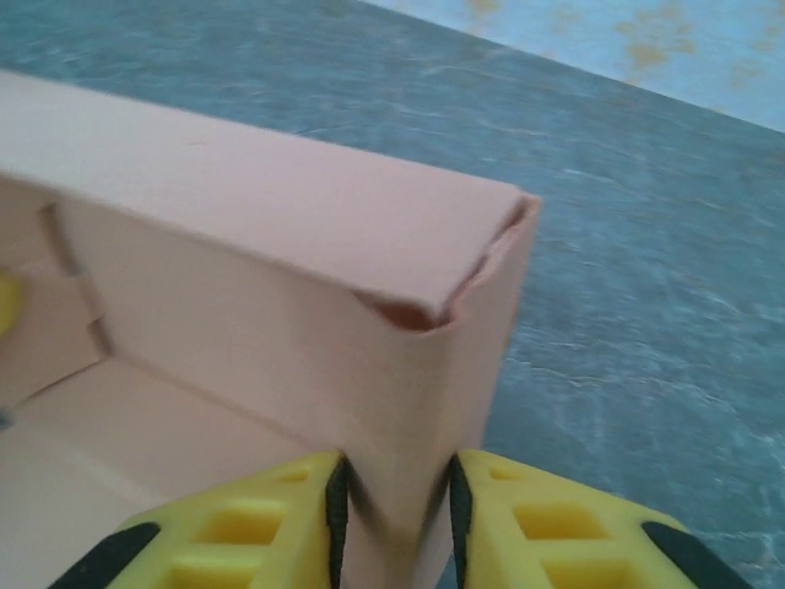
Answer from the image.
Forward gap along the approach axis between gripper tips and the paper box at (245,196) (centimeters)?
2.2 cm
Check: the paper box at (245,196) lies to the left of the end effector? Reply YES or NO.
YES
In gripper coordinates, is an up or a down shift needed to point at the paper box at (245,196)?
up
